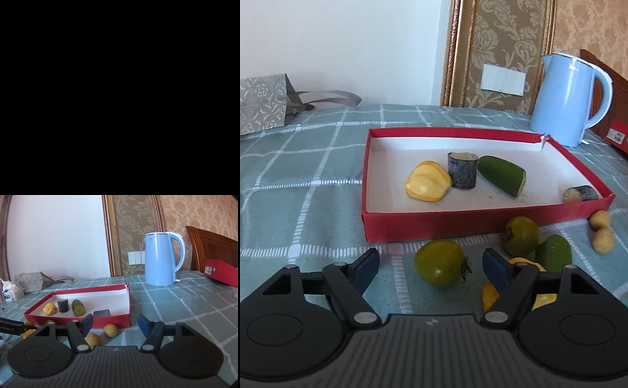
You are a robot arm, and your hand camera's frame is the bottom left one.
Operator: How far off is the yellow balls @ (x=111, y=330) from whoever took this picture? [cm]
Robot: 20.1 cm.
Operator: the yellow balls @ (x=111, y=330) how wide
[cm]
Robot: 2.9 cm.
